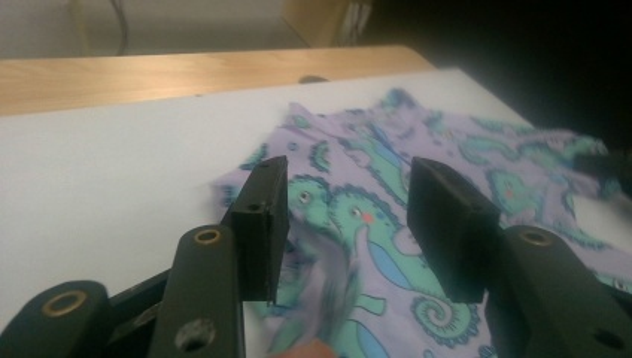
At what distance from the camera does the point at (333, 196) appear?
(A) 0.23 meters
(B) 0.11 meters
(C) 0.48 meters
A
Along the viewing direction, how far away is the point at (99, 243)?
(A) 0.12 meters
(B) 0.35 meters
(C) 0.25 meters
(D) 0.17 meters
D
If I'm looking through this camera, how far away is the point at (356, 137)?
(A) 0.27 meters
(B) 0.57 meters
A
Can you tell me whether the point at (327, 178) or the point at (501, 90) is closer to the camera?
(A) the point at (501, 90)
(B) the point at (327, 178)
B
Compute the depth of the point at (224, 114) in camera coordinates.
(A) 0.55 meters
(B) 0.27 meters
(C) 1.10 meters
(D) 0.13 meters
B
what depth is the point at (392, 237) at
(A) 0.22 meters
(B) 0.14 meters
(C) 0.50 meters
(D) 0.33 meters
A
